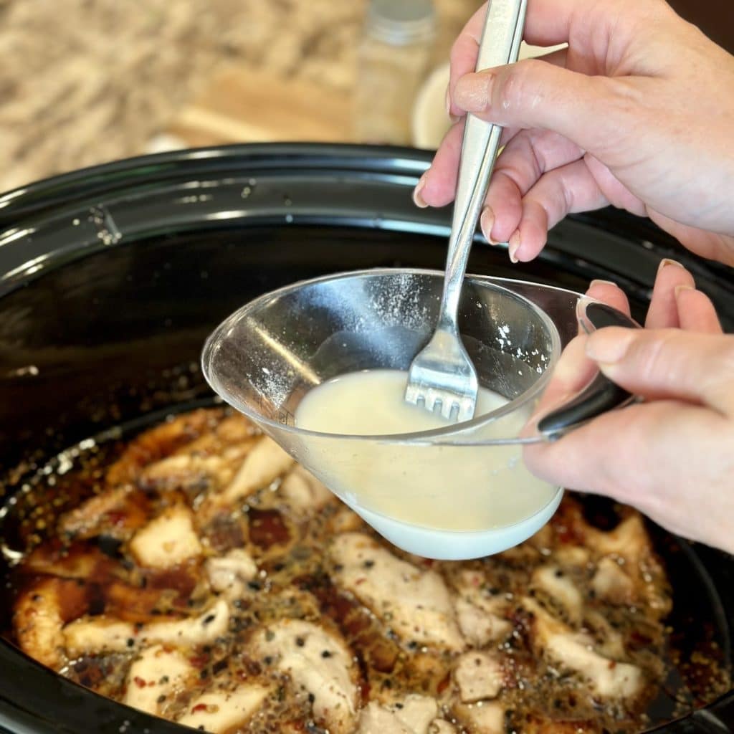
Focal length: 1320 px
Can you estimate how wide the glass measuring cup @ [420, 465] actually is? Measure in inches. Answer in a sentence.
The glass measuring cup @ [420, 465] is approximately 3.6 in in width.
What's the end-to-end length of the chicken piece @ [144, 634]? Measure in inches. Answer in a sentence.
End to end, the chicken piece @ [144, 634] spans about 2.4 in.
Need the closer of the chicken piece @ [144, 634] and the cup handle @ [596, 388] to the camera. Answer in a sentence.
When the chicken piece @ [144, 634] and the cup handle @ [596, 388] are compared by distance to the camera, the closer is the cup handle.
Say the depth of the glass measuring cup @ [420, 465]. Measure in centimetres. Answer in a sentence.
From where the picture was taken, the glass measuring cup @ [420, 465] is about 41.8 cm away.
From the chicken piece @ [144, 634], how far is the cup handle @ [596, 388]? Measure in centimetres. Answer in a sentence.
The estimated distance from the cup handle @ [596, 388] to the chicken piece @ [144, 634] is 20.2 cm.
